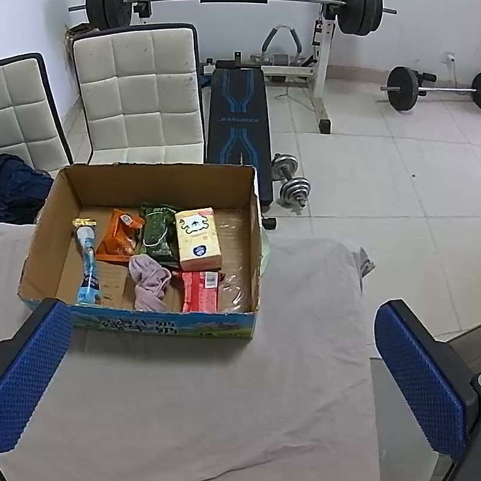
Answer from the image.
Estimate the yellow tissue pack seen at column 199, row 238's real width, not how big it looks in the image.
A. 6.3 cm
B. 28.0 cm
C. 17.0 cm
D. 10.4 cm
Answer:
A
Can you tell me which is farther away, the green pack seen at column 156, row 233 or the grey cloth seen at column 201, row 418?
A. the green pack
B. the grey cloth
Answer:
A
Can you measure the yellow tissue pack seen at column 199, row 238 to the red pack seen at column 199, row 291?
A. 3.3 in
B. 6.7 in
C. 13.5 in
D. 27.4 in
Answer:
A
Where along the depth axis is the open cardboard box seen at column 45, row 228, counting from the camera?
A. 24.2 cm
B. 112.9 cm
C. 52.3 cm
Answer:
C
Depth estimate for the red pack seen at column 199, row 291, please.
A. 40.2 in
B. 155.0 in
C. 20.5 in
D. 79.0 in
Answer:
C
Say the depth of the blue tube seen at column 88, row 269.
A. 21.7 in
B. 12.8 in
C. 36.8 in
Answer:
A
